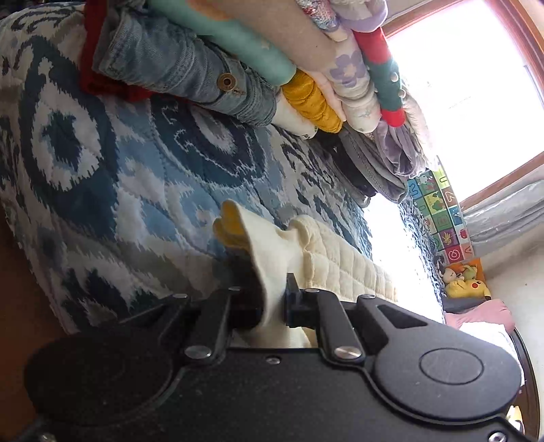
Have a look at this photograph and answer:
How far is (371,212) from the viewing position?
0.656 meters

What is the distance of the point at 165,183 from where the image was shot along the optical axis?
17.0 cm

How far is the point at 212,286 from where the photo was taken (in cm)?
16.9

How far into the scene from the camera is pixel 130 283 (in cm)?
12.9

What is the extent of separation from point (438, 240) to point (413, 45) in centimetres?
154.3

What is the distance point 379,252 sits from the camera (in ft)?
1.780

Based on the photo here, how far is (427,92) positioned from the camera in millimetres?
1409

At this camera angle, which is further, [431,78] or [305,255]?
[431,78]

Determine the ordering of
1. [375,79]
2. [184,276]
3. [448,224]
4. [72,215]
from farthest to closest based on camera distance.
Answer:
[448,224] → [375,79] → [184,276] → [72,215]

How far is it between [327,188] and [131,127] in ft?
1.103

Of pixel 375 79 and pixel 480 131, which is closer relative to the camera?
pixel 375 79

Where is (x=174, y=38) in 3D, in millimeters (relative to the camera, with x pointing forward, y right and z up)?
(139, -71, 131)

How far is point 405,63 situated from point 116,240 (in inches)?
77.71

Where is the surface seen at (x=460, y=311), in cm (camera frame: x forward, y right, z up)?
(137.3, 135.0, -67.0)

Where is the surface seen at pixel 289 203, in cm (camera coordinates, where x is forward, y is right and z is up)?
(30.3, 2.0, 1.9)

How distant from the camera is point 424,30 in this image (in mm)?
1218

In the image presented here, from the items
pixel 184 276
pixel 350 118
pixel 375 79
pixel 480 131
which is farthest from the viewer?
pixel 480 131

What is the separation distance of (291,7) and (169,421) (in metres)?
0.261

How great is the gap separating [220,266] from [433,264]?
202.5 cm

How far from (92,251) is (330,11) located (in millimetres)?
275

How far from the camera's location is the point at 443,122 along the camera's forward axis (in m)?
1.444

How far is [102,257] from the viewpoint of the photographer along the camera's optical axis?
0.122 m

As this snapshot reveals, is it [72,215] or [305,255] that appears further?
[305,255]
